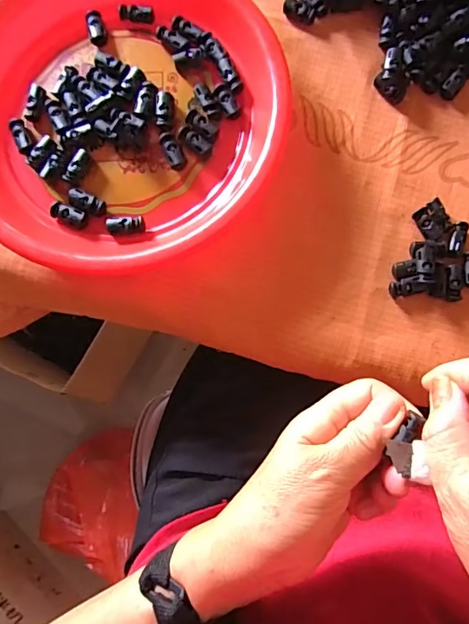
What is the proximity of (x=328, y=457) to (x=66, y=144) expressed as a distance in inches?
12.09

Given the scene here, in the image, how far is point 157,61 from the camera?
39.3 centimetres

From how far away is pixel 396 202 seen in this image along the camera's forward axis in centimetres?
36.8

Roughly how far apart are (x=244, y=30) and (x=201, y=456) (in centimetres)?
34.0

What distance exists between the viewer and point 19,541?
0.819m

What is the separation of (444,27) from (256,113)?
0.165 metres

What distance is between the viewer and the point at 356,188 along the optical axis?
14.70 inches

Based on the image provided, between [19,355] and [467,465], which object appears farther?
[19,355]

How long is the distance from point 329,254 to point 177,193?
12.8 cm

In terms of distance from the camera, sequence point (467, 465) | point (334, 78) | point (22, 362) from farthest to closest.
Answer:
point (22, 362) > point (334, 78) > point (467, 465)

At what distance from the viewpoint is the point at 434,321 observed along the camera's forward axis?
0.346 m

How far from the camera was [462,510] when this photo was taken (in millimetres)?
194

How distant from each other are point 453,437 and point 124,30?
0.398m

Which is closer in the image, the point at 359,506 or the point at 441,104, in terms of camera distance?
the point at 359,506

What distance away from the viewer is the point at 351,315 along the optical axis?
1.161 ft

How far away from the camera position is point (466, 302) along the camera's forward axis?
0.345 meters

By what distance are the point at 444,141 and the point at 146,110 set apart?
9.40 inches

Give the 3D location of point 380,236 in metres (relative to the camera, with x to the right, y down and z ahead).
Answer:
(0.117, -0.059, 0.364)

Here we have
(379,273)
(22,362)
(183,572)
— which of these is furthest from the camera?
(22,362)

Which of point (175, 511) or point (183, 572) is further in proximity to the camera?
point (175, 511)

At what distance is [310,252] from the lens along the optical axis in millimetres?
365

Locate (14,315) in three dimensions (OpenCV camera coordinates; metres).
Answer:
(-0.199, 0.005, 0.438)

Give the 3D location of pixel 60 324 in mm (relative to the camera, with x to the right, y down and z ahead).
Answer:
(-323, 26, 892)
